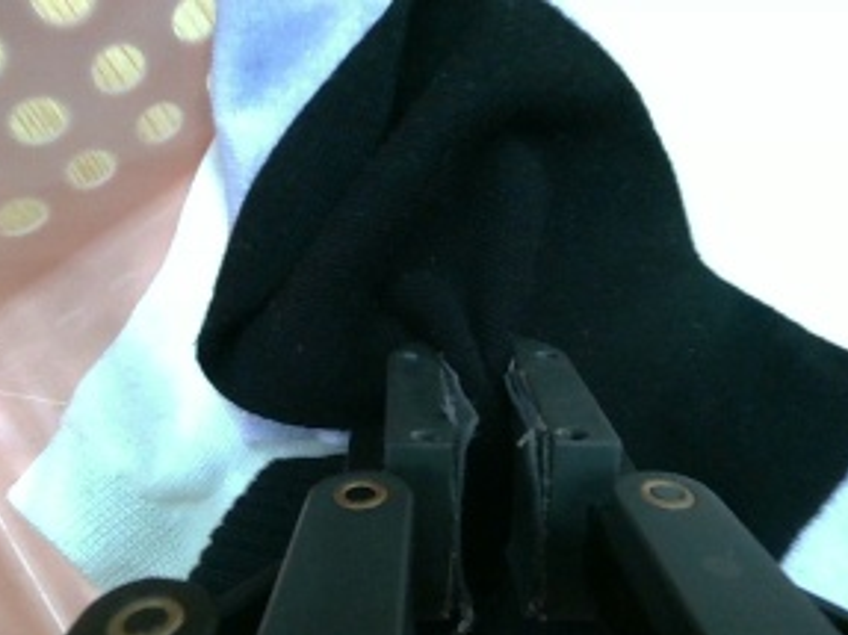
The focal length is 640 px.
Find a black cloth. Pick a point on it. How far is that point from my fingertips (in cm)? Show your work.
Where the fingertips would meet: at (466, 391), depth ≈ 11.2 cm
Black cloth: at (462, 220), depth ≈ 9.7 cm
Ahead = object depth - fingertip depth = 9.7 - 11.2 = -1.5 cm
Right of the fingertips ≈ -0.2 cm
Down from the fingertips ≈ -2.7 cm
Distance = sqrt(ahead^2 + right^2 + down^2) = sqrt((-1.5)^2 + (-0.2)^2 + (-2.7)^2) = 3.1 cm
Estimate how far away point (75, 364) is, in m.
0.131
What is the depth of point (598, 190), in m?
0.099
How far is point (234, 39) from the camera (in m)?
0.111
